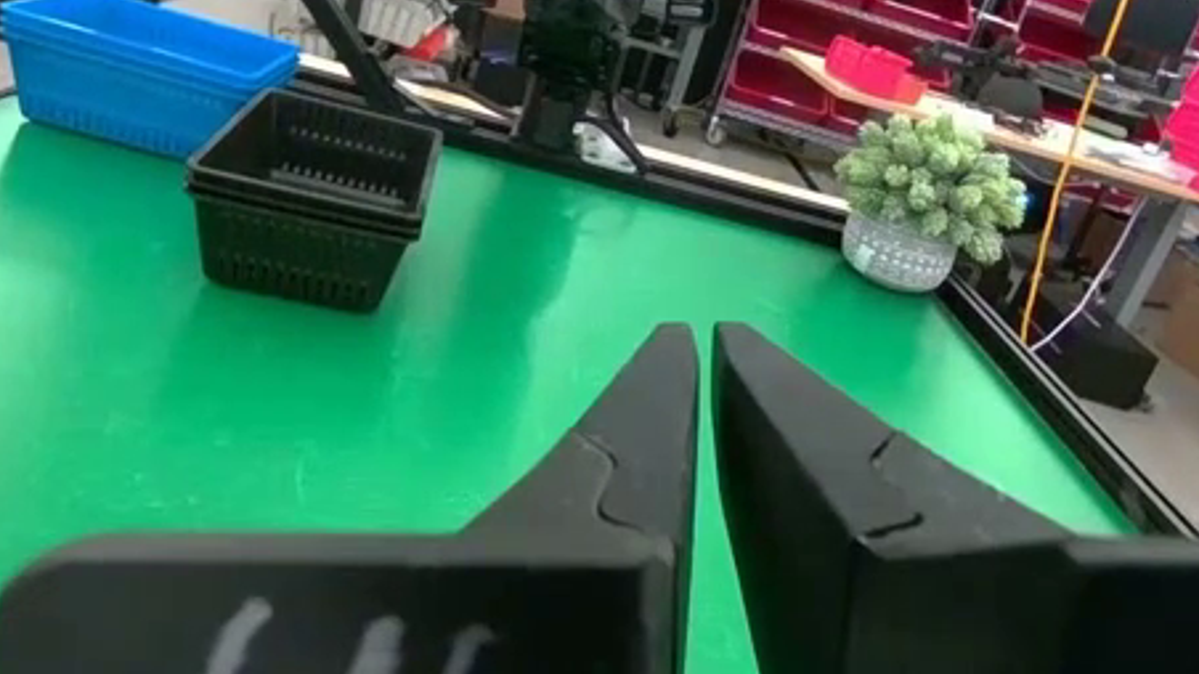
How much jaw opening does the small green plant require in cm? A rough figure will do. Write numbers in words. Nine centimetres.
What's your best estimate of how long the small green plant is in cm? A rough figure will do. Write numbers in words. Thirteen centimetres.
how far away is the small green plant at (921, 176) from the black basket at (309, 229)
[cm] A rough figure will do. Write numbers in words. Forty-five centimetres.
Give me the depth of the small green plant. [cm] A rough figure will do. Write numbers in words. Sixty-five centimetres.
